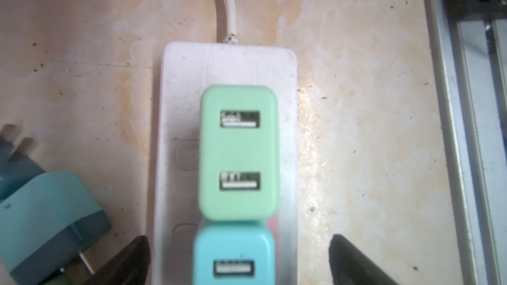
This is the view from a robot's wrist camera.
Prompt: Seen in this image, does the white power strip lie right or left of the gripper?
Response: left

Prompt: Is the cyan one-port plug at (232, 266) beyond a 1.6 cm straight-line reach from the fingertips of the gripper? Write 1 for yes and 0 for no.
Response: 1

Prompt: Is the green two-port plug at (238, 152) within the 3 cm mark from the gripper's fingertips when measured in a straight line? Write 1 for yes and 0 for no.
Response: 0

